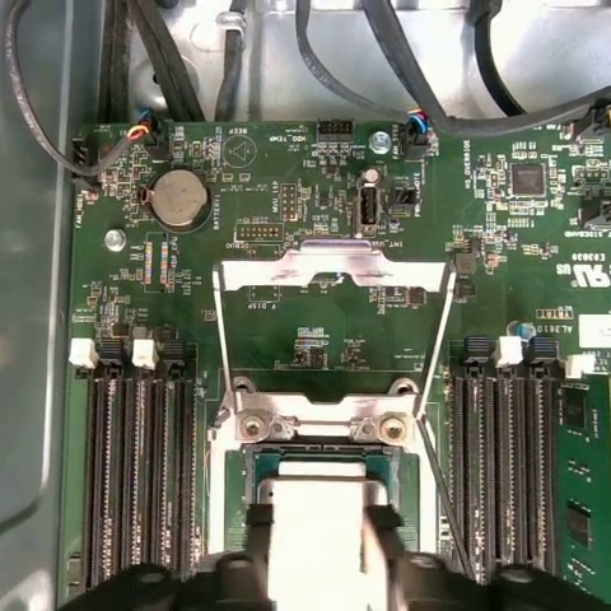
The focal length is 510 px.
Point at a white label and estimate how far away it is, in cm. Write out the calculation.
Position in the image: (597, 327)
Endpoints: (598, 315), (598, 348)
Span in pixels = 348 - 315 = 33 px
Actual span ≈ 1.1 cm
Depth = focal length × actual span / span in pixels = 510 × 1.1 / 33 = 17.0 cm
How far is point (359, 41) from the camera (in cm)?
19.6
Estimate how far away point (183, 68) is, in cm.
19.6
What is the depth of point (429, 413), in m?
0.170
